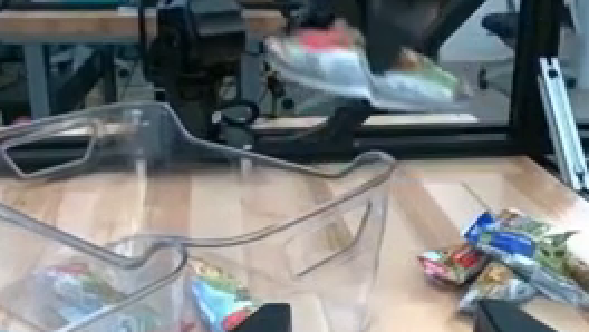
Depth to the spot at pixel 159,143, please. Measure in centimetres.

approx. 74.5 cm

Is the camera closer to the spot at pixel 279,186 than to the spot at pixel 416,297?

no

Length of the straight line joining the spot at pixel 197,88 and the spot at pixel 320,319 (centimetres)?

approx. 37.5 cm

Seen from the camera, which is farther off, the spot at pixel 320,319 or the spot at pixel 199,110?

the spot at pixel 199,110

The spot at pixel 407,310 — depth (centimetres)?

approx. 47.2 cm

Straight-line distance, the spot at pixel 407,310 to the spot at pixel 159,143 (centimetres)?

approx. 36.5 cm

For the log: distance between the spot at pixel 279,186 and the spot at pixel 416,297 (centimetres)?

approx. 24.3 cm

Check whether the distance from the camera to the spot at pixel 197,88 exceeds 93 cm.

no

